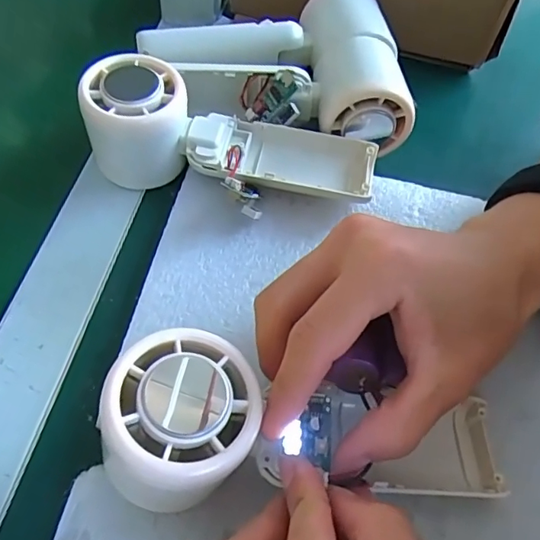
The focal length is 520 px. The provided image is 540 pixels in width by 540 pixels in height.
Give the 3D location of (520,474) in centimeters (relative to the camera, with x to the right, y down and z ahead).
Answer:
(11.0, 8.9, 22.7)

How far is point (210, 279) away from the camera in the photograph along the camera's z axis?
269mm

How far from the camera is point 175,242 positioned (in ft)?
0.915

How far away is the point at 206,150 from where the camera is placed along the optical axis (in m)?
0.287

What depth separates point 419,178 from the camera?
1.041ft

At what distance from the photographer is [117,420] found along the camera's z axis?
0.562 feet

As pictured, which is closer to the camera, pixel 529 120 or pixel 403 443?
pixel 403 443

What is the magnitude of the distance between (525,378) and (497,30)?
251 mm

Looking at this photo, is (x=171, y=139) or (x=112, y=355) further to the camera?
(x=171, y=139)

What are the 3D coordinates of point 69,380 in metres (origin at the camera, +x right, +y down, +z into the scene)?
(-0.094, 0.052, 0.242)

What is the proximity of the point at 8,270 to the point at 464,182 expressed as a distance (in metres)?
0.886

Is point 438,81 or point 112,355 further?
point 438,81

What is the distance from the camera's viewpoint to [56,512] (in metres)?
0.215

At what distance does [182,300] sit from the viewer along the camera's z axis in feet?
0.855

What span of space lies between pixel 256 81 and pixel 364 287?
7.40 inches

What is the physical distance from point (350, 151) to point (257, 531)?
0.209 m

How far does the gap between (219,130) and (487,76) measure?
0.727ft

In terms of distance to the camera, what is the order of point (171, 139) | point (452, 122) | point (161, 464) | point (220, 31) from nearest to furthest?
point (161, 464) < point (171, 139) < point (220, 31) < point (452, 122)

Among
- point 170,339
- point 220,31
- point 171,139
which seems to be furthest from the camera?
point 220,31

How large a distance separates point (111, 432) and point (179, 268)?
0.114m

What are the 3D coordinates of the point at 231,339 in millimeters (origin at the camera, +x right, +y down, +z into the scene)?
(-19, 34, 254)

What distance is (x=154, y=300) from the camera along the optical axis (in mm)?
260

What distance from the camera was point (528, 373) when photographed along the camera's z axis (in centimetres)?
25.6
